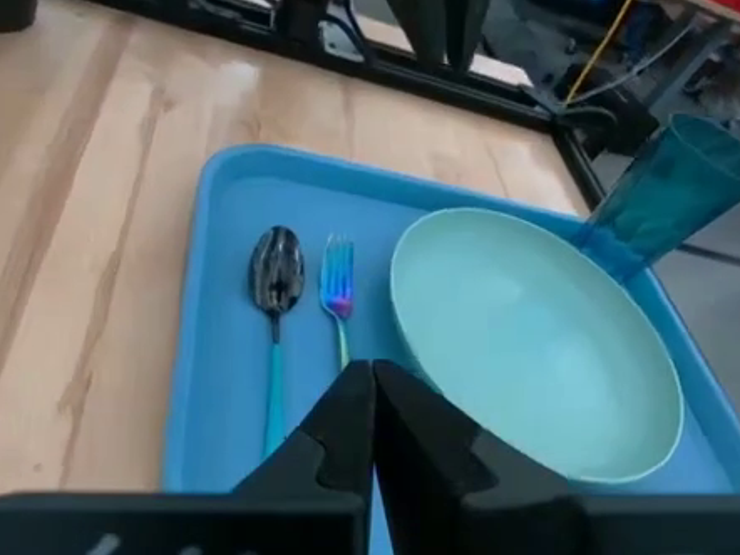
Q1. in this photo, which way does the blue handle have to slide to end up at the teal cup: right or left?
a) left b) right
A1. b

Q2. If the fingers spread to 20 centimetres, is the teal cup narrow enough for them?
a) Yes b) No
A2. a

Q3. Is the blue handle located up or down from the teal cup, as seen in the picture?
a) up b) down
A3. b

